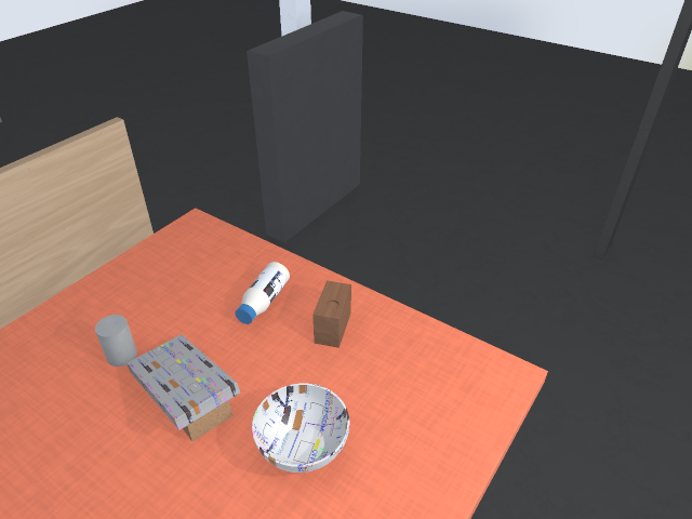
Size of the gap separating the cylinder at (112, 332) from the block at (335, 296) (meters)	0.262
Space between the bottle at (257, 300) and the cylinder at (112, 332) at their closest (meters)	0.151
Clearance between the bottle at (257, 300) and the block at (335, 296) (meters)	0.081
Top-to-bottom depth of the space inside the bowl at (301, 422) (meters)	0.047
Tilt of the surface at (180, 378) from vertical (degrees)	74
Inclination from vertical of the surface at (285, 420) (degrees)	47
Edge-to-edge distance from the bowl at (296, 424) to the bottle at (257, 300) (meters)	0.164
